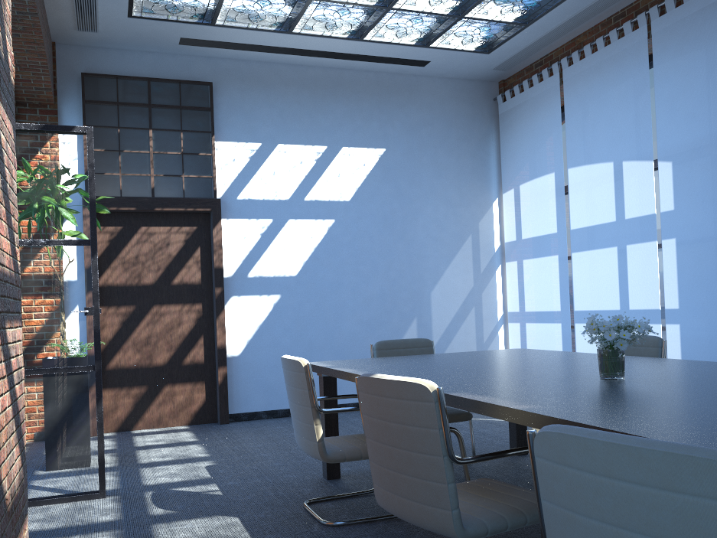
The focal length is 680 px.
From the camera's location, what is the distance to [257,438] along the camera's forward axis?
6.32 m

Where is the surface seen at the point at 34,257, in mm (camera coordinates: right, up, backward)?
(-2104, 74, -4375)

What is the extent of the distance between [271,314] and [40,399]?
3.42 metres

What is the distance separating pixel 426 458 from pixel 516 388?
695 mm

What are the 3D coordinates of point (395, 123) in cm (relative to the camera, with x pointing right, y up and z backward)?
(44, 174, -824)

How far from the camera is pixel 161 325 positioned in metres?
7.18

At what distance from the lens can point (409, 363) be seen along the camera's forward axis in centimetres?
436

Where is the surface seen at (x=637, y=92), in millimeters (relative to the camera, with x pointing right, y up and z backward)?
(2600, 1635, -6433)

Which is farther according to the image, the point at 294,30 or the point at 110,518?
the point at 294,30

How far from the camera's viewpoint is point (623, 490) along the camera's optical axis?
1226mm

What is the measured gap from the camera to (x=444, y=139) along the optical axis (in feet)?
27.8

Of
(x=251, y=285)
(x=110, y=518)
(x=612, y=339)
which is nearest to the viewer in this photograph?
(x=612, y=339)

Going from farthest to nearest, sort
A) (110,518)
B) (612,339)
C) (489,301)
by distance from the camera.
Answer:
(489,301)
(110,518)
(612,339)

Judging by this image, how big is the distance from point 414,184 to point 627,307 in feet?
9.58

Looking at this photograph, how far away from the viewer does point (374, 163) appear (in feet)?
26.6

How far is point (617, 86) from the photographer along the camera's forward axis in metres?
6.68

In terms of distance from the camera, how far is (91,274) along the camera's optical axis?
4.49 meters

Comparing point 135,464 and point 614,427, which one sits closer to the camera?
point 614,427

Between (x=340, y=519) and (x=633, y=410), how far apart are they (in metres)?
2.07

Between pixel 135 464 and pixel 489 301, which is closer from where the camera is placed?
pixel 135 464

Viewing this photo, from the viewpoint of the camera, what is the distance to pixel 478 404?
8.37 ft

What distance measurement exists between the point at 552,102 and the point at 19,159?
18.1 ft

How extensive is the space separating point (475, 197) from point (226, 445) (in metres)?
4.43
